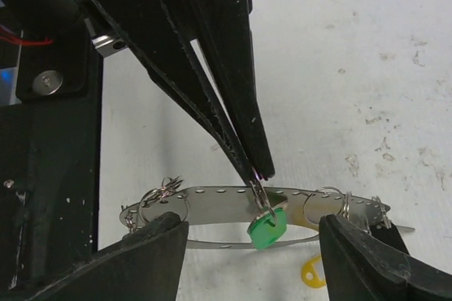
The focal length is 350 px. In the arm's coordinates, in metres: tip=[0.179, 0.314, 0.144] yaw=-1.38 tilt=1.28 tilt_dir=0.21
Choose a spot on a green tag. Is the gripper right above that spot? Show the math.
Green tag: at (264, 232)
Spot straight below the gripper: (254, 238)
Error right in the image ≈ 0.004 m
Error up in the image ≈ 0.002 m
Image right, in the arm's axes = (cos(yaw), sin(yaw)) = (cos(-1.38), sin(-1.38)) = (0.190, -0.982)
Image up, in the arm's axes = (-sin(yaw), cos(yaw)) = (0.982, 0.190)
Move = error right * image right + error up * image up = 0.004 * (0.190, -0.982) + 0.002 * (0.982, 0.190) = (0.003, -0.004) m
Goal = tip + move = (0.179, 0.314) + (0.003, -0.004) = (0.182, 0.310) m
Distance to move = sqrt(0.003^2 + (-0.004)^2) = 0.005 m
Lined up (within 0.02 m)? 0.005 < 0.02, so yes
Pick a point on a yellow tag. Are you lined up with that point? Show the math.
Yellow tag: at (312, 268)
Spot straight below the gripper: (254, 238)
Error right in the image ≈ 0.040 m
Error up in the image ≈ 0.002 m
Image right, in the arm's axes = (cos(yaw), sin(yaw)) = (cos(-1.38), sin(-1.38)) = (0.190, -0.982)
Image up, in the arm's axes = (-sin(yaw), cos(yaw)) = (0.982, 0.190)
Move = error right * image right + error up * image up = 0.040 * (0.190, -0.982) + 0.002 * (0.982, 0.190) = (0.010, -0.039) m
Goal = tip + move = (0.179, 0.314) + (0.010, -0.039) = (0.189, 0.275) m
Distance to move = sqrt(0.010^2 + (-0.039)^2) = 0.040 m
Lined up (within 0.02 m)? 0.040 >= 0.02, so no
